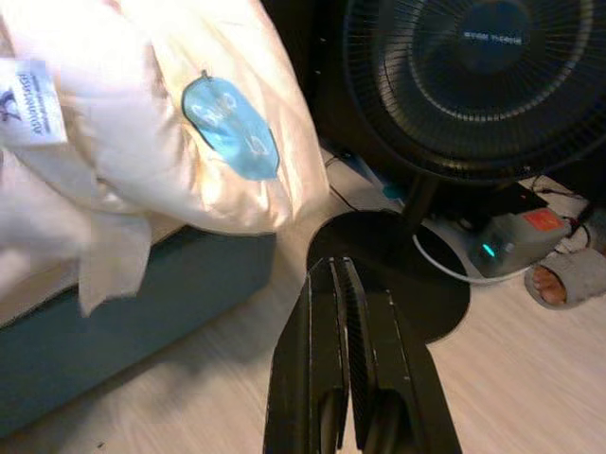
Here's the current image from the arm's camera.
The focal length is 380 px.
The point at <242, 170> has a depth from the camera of 27 cm.
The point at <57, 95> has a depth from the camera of 18 cm.
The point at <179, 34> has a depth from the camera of 28 cm.
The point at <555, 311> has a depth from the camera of 78 cm.
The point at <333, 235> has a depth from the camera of 81 cm.
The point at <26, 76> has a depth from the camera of 17 cm.
